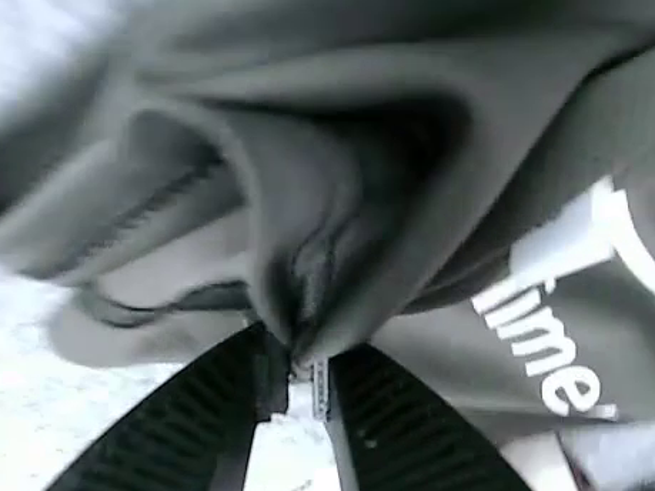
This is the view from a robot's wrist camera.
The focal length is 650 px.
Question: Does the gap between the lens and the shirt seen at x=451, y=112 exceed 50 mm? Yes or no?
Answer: Yes

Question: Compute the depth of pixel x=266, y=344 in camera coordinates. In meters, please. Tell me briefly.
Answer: Along the camera's viewing axis, pixel x=266, y=344 is 0.122 m out.

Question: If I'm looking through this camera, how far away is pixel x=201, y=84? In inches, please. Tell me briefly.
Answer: From where the picture was taken, pixel x=201, y=84 is about 4.0 in away.

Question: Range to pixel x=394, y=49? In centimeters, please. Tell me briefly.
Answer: The z-distance from the camera to pixel x=394, y=49 is 10.3 cm.

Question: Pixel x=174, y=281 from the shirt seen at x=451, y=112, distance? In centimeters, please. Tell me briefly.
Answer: Between pixel x=174, y=281 and the shirt seen at x=451, y=112, the distance is 6.0 cm.

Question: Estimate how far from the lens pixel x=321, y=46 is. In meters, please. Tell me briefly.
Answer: In camera coordinates, pixel x=321, y=46 has a depth of 0.103 m.

